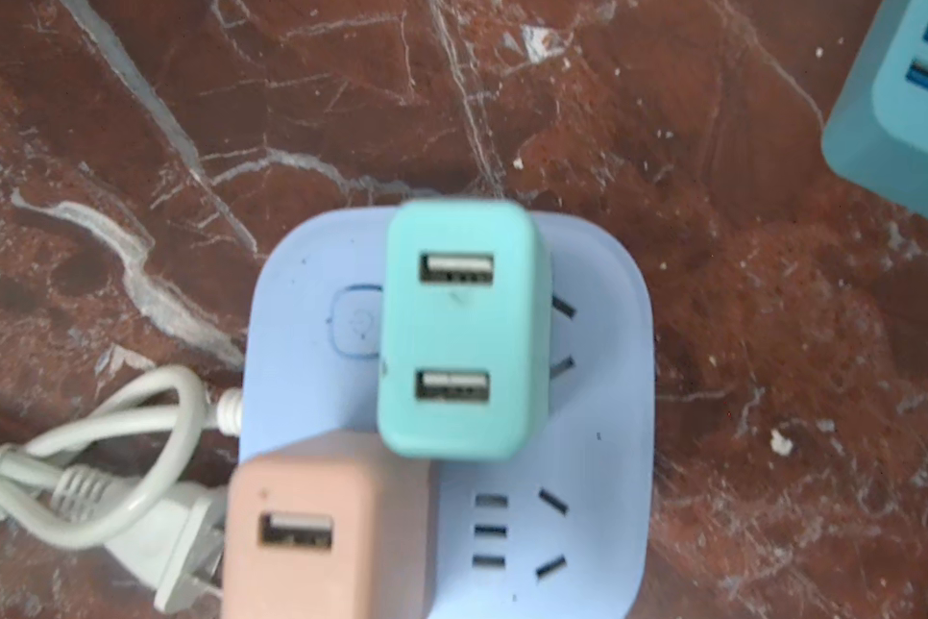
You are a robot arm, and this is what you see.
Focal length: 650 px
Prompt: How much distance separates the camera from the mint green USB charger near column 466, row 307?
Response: 4.2 inches

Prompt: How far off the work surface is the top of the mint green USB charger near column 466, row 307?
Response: 3.0 inches

